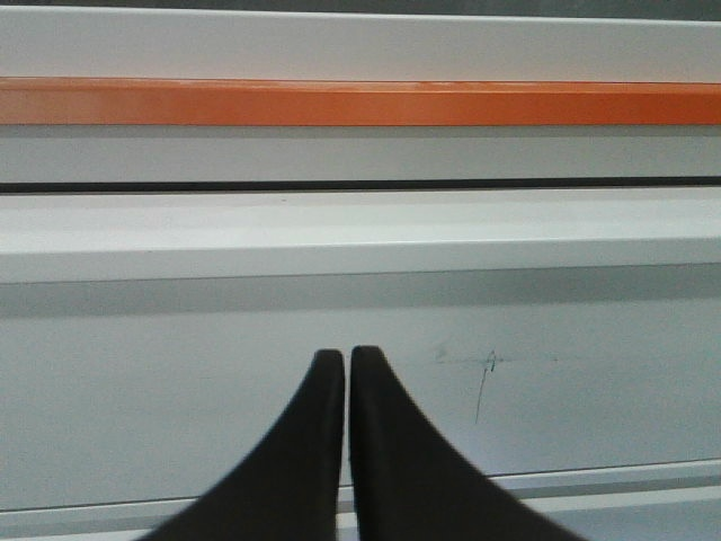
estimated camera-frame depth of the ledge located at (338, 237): 31.4 cm.
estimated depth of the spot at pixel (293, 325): 34.0 cm.
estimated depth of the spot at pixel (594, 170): 37.5 cm.
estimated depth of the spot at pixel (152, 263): 30.4 cm.
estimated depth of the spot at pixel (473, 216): 33.7 cm.
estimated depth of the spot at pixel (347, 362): 10.7 cm.
